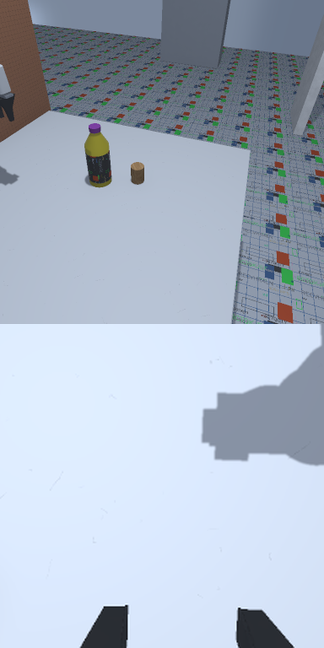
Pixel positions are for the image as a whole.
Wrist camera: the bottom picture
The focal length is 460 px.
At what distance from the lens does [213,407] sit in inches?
12.16

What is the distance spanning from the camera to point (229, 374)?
30.2 cm

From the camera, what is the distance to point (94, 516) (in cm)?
33.3

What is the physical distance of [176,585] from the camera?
0.35 m

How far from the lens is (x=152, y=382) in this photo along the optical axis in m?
0.30

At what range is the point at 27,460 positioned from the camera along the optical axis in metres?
0.32

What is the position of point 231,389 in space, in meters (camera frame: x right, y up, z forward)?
(0.047, 0.065, 0.305)

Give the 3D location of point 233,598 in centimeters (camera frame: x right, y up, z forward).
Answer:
(5.2, -8.3, 35.1)

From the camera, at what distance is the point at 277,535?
1.100 ft

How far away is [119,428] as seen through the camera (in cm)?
31.4

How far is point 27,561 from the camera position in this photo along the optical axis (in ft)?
1.13

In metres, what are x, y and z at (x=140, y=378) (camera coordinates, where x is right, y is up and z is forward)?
(-0.015, 0.072, 0.304)

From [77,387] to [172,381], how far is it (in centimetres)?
6.5
